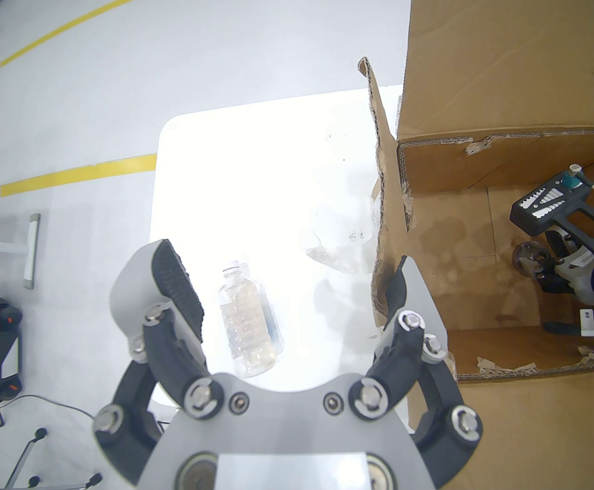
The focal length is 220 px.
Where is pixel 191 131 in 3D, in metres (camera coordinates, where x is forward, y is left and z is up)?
(0.465, 0.210, 0.247)

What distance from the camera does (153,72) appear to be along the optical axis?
128.7 centimetres

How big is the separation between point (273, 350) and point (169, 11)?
2128mm

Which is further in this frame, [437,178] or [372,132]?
[372,132]

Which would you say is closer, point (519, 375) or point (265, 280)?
point (519, 375)

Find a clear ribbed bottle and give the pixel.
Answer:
(246, 319)

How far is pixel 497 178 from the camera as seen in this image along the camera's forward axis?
309 millimetres

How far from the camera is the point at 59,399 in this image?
115.8 centimetres

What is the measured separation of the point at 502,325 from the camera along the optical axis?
12.48 inches

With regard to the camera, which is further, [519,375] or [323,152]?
[323,152]

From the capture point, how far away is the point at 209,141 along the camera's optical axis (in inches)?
17.87

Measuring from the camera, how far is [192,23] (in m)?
1.275

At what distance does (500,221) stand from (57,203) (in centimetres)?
209.4

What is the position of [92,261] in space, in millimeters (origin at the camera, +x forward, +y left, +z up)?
(1225, 1142, -87)

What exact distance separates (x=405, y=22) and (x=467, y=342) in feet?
5.031

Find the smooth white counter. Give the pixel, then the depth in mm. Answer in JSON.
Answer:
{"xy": [259, 163], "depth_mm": 428}

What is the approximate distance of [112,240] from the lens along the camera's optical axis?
47.80 inches

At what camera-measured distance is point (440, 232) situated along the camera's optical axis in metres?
0.351

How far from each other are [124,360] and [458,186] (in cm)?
154.6
